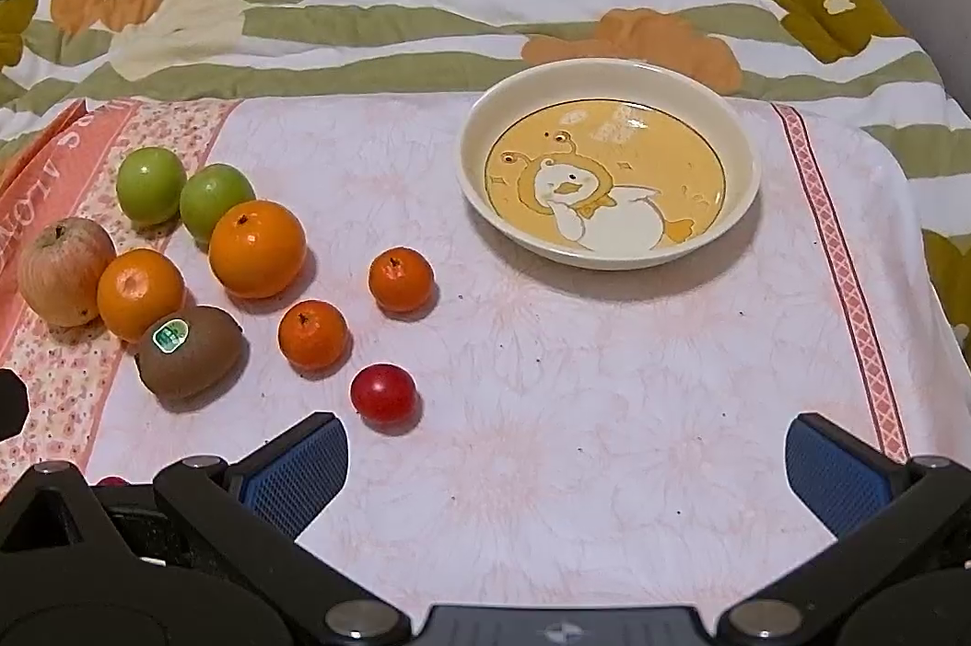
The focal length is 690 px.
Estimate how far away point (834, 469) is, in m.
0.11
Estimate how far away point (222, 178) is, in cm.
40.4
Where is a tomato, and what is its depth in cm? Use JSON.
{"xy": [384, 395], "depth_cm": 33.4}
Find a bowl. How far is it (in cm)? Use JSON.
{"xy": [599, 162], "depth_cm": 47.1}
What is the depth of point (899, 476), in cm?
9.1
